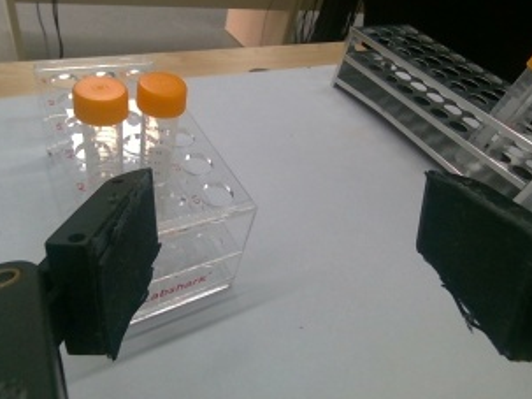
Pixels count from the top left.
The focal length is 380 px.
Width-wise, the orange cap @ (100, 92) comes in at 2 cm.
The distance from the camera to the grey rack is 41 cm.
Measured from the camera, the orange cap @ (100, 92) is 15 cm away.
